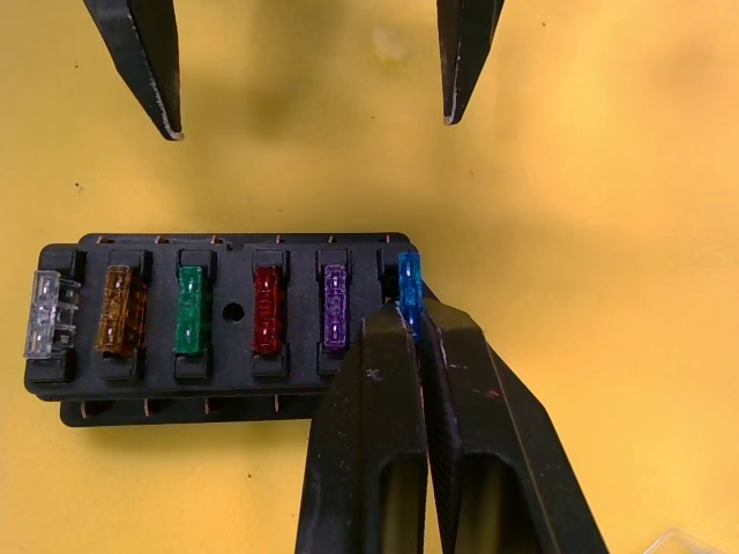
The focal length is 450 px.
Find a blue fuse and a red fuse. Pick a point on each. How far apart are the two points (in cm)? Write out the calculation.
Blue fuse: at (409, 260), depth ~ 10.7 cm
Red fuse: at (268, 276), depth ~ 10.2 cm
Offset in the image plane ~ 3.3 cm
Depth offset = 10.7 - 10.2 = 0.5 cm
Total distance = sqrt(offset in the image plane**2 + depth offset**2) = sqrt(3.3**2 + 0.5**2) = 3.3 cm
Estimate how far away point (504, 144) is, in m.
0.150
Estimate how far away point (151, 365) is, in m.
0.100
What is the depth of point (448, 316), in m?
0.091
